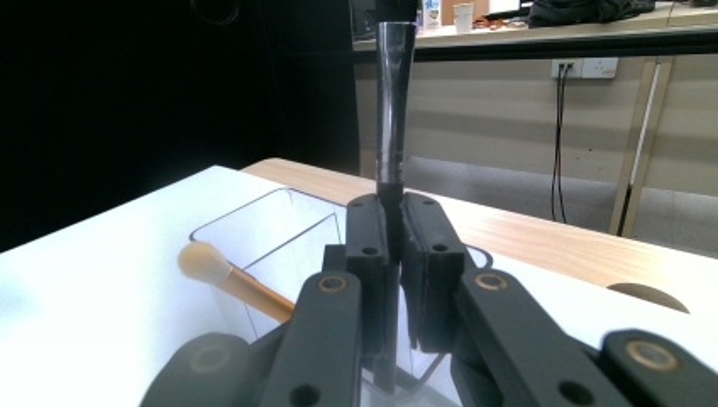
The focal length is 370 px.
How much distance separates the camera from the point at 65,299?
1.017ft

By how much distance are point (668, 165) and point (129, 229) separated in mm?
1384

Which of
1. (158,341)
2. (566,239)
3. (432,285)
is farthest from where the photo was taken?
(566,239)

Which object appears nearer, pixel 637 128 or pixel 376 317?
pixel 376 317

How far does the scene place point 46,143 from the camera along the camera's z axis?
809 millimetres

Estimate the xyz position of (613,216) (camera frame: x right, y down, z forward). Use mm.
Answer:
(889, 47, 1272)

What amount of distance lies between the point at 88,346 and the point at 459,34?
1.319 m

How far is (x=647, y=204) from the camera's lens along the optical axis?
1268 millimetres

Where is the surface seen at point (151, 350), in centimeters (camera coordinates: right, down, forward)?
(-13.9, 9.9, 24.6)

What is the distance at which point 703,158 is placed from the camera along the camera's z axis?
1042 mm

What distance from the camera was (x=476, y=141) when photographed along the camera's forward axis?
56.55 inches

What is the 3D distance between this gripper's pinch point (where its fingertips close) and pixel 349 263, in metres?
0.037

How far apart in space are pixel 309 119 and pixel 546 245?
1.206 meters

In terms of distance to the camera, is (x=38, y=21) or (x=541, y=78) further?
(x=541, y=78)

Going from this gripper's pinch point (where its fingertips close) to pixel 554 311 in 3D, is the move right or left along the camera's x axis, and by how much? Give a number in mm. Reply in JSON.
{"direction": "right", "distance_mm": 114}

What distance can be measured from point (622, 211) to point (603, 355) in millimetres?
1466

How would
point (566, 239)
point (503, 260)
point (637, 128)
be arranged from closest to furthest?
point (503, 260)
point (566, 239)
point (637, 128)

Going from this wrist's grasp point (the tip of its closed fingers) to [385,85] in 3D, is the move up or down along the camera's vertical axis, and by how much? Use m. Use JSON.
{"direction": "up", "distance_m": 0.036}

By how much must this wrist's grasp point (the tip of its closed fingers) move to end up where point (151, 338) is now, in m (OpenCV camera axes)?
(-0.154, 0.089, 0.144)

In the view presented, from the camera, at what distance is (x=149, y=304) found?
0.290m

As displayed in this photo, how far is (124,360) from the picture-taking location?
0.241m

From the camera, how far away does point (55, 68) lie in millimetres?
827

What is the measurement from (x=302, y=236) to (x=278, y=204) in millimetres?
33

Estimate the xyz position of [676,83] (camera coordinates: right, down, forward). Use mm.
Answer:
(876, -327, 1007)

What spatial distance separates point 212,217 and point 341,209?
278 millimetres

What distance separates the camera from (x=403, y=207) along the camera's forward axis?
9.5 cm
